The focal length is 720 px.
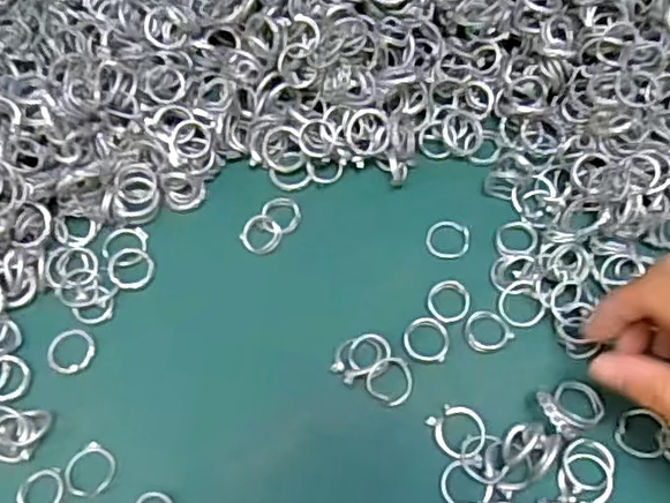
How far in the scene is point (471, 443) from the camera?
310mm

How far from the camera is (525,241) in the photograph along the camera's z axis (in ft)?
1.16

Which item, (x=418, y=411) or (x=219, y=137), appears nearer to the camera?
(x=418, y=411)

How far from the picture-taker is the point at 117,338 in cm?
34.5

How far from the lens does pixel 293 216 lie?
36.7 centimetres

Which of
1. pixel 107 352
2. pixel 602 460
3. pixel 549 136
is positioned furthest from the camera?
pixel 549 136

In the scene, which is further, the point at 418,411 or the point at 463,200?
the point at 463,200

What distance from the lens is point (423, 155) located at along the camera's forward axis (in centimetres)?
38.1

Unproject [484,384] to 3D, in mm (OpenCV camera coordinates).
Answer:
(67, 60, 323)

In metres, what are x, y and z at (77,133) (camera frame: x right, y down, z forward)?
(-0.132, -0.061, 0.365)

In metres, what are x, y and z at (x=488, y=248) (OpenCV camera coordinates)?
(0.075, -0.001, 0.354)

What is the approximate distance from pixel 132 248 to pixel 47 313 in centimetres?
5.1

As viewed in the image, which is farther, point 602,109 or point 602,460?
point 602,109

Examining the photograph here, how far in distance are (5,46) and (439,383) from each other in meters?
0.30

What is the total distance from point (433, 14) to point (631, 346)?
0.20m

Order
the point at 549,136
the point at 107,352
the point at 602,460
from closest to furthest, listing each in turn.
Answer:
1. the point at 602,460
2. the point at 107,352
3. the point at 549,136

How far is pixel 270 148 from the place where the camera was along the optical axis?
38.5 cm

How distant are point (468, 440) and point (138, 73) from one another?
9.80 inches

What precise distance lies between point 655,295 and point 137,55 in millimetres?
280

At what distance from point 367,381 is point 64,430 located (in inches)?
5.52

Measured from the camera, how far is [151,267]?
0.36m

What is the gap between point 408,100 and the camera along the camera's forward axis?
381 millimetres

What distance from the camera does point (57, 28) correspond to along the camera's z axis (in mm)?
393
